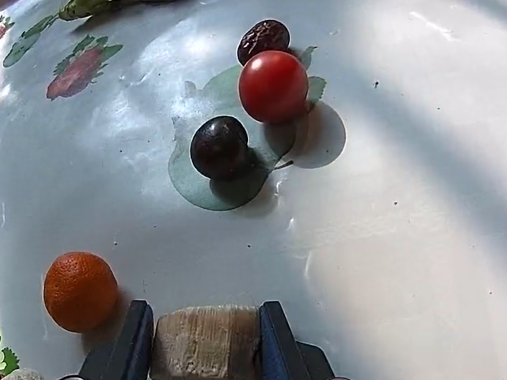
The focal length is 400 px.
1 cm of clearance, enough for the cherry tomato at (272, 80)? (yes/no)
No
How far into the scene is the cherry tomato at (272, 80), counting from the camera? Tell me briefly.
Somewhere near 15.0 cm.
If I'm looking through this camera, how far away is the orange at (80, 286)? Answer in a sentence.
The depth is 14.0 cm.
